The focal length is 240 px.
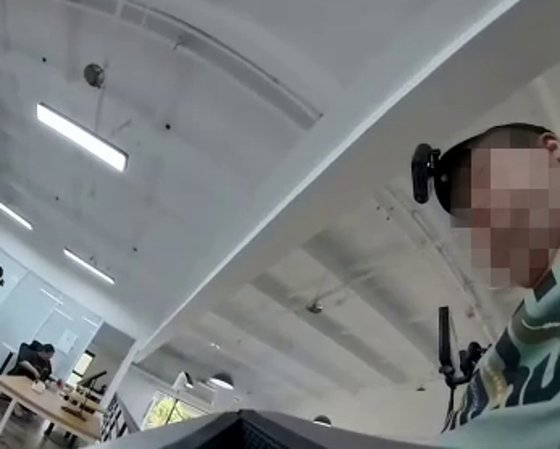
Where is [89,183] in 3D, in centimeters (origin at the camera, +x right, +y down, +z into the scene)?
(-318.9, -88.5, 351.6)

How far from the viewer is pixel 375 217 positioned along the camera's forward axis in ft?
8.914

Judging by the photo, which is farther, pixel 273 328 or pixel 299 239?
pixel 273 328

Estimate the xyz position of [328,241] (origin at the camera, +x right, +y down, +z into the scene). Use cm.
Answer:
(61.6, 20.4, 314.4)

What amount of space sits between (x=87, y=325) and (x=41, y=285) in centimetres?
145.7

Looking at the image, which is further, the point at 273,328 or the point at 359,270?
the point at 273,328

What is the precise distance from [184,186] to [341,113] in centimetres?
226.1

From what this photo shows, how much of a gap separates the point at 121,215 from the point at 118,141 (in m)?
1.560

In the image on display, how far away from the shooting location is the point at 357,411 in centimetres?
547.8

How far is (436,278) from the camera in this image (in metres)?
2.940

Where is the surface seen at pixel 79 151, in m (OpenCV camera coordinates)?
(-2.977, -1.322, 3.079)

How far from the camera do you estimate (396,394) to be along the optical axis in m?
5.115

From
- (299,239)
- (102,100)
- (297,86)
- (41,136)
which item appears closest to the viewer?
(299,239)

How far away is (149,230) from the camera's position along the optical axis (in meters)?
3.985

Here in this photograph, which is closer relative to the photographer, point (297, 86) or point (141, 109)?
point (297, 86)

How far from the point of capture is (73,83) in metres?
2.374

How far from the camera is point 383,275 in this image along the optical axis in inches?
126.91

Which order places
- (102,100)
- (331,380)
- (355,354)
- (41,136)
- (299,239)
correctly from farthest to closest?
(331,380) → (355,354) → (41,136) → (102,100) → (299,239)

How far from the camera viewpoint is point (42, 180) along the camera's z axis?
3669 mm

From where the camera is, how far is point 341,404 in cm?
593.0

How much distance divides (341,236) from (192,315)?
197.6 centimetres

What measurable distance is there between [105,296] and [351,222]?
17.712 ft

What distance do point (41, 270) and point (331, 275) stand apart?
20.053ft
